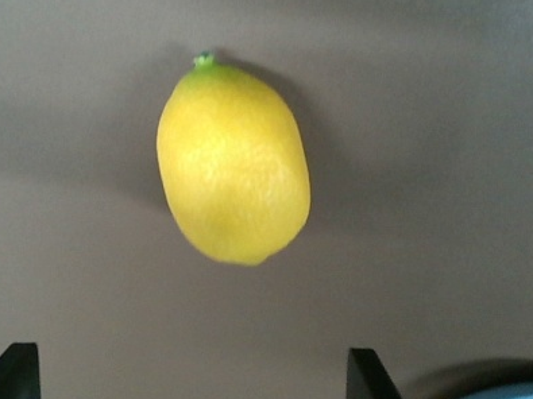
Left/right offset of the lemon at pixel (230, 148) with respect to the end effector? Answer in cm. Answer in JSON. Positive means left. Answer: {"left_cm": -1.1}
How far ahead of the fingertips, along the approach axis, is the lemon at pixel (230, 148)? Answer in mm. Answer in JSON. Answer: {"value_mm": 45}
